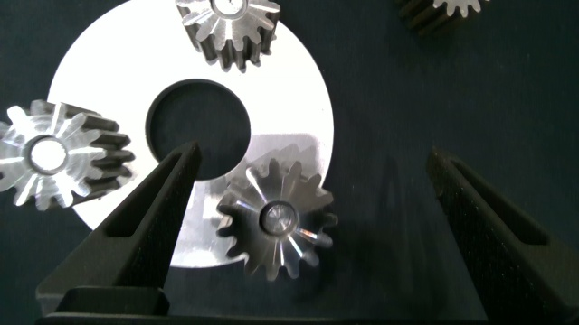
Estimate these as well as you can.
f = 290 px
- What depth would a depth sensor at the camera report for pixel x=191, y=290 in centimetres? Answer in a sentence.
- The camera sees pixel x=191, y=290 at a depth of 15.4 centimeters.
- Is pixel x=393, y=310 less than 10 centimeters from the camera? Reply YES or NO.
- NO.
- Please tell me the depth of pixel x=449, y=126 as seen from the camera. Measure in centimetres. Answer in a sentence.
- Pixel x=449, y=126 sits 18.1 centimeters from the camera.
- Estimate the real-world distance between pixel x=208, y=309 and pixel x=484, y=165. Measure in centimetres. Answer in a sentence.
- The actual distance between pixel x=208, y=309 and pixel x=484, y=165 is close to 18.7 centimeters.
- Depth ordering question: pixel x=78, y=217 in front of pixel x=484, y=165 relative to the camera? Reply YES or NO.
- YES.
